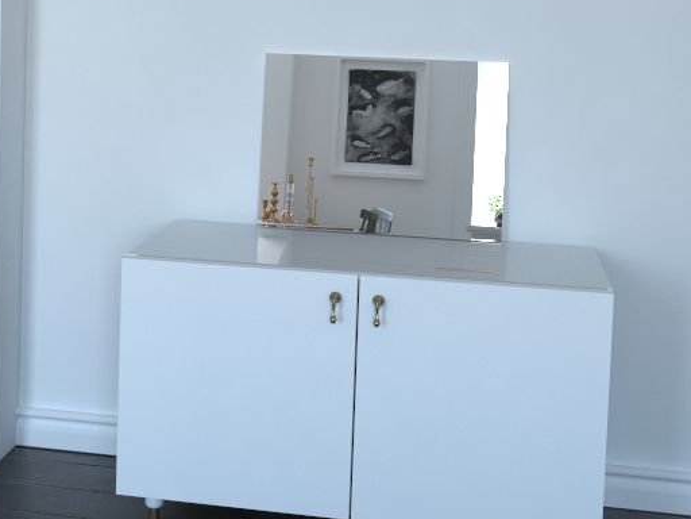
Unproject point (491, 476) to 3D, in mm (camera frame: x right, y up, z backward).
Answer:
(348, -511, -3007)

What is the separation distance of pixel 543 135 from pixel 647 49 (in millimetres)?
369

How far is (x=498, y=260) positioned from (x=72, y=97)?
5515 mm

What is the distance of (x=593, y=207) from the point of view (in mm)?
3406

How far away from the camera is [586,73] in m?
3.33

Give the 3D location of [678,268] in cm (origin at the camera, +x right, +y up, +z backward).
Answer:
(92, -2, -341)

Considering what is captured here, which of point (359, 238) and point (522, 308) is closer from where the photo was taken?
point (522, 308)

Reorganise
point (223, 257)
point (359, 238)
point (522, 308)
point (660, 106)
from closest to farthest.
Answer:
point (522, 308) < point (660, 106) < point (223, 257) < point (359, 238)

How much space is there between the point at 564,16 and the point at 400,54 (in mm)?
470

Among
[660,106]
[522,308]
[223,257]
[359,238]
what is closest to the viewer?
[522,308]

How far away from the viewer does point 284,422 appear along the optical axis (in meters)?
3.04

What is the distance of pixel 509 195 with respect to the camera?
3.42 meters

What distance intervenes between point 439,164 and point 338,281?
616 millimetres

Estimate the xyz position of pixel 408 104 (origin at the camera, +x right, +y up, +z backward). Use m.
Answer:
(0.18, 0.44, -3.38)

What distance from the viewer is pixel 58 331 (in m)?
3.67

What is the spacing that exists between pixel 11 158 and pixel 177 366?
35.4 inches

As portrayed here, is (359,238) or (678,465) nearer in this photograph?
(678,465)

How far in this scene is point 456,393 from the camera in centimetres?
298

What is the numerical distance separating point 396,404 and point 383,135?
81cm

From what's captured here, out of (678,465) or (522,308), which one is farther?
(678,465)

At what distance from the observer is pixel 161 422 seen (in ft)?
10.1

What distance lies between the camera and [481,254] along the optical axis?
28.3ft

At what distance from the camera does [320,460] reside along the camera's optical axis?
3.05 meters
